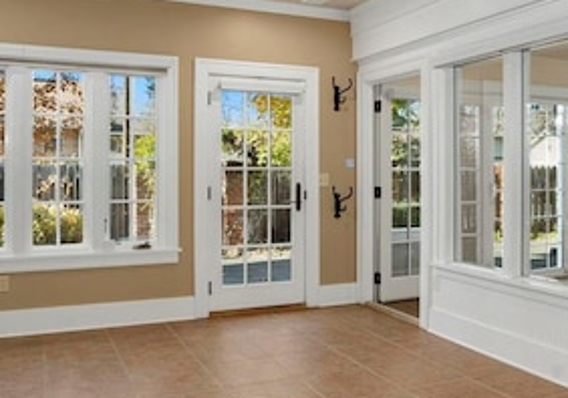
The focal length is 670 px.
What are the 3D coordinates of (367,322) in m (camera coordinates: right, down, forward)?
(0.70, 1.02, 5.45)

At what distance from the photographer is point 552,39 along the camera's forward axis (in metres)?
3.85

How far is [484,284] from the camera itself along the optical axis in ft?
14.8

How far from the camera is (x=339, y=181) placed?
6.12 meters

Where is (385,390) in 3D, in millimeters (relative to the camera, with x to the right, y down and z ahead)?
(587, 1093, 3766)

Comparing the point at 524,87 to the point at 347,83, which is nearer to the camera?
the point at 524,87

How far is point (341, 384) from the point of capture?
12.7 ft

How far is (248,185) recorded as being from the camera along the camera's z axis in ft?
19.4

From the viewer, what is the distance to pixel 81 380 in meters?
4.09

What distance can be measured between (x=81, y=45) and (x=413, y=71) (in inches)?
103

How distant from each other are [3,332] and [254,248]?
2068mm

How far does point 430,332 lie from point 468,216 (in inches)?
37.8

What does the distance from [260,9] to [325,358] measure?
309 centimetres

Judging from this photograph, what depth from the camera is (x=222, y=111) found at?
5822 mm

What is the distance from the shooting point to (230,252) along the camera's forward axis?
5.88 m

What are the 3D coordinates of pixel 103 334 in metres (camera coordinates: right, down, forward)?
(-1.35, 1.03, 5.21)

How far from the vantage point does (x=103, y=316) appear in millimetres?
5420

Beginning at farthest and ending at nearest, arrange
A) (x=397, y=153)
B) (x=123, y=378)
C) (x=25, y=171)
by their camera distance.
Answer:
1. (x=397, y=153)
2. (x=25, y=171)
3. (x=123, y=378)

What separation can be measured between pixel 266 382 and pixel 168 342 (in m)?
1.22

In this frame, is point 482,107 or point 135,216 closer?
point 482,107

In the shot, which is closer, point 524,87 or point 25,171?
point 524,87

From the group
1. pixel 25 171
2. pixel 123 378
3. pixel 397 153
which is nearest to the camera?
pixel 123 378

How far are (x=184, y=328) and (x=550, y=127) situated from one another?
3.14 metres
